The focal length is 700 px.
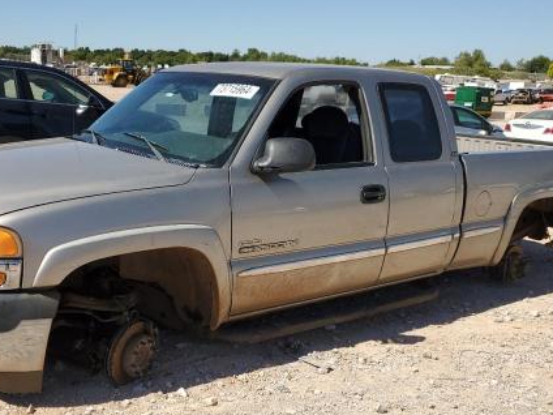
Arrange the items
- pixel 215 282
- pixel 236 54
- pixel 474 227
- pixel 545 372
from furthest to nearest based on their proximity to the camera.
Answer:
pixel 236 54, pixel 474 227, pixel 545 372, pixel 215 282

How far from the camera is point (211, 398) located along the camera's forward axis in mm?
3815

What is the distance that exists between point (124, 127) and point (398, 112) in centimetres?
191

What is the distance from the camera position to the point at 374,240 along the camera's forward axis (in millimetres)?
4752

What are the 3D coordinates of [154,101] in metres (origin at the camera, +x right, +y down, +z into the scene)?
(-0.81, -0.71, 4.64)

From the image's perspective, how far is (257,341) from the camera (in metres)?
4.41

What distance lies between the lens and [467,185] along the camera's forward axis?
17.6 feet

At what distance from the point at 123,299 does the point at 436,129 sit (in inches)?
106

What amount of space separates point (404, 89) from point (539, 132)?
1297 centimetres

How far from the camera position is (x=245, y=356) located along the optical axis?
174 inches

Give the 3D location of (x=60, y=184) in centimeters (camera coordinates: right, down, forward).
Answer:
(-111, -12, 351)

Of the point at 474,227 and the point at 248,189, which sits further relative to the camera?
the point at 474,227

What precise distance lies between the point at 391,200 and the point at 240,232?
50.8 inches

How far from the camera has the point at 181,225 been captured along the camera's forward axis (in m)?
3.68

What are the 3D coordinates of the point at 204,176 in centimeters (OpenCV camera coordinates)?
(-40, -17, 386)

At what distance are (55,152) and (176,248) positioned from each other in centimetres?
102

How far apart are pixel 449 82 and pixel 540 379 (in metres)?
57.3

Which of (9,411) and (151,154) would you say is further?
(151,154)

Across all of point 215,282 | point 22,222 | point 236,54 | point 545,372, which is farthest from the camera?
point 236,54

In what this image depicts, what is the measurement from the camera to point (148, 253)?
3.92m

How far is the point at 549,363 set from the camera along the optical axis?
4.81 m

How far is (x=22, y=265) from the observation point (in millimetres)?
3179

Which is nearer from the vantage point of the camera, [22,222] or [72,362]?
[22,222]
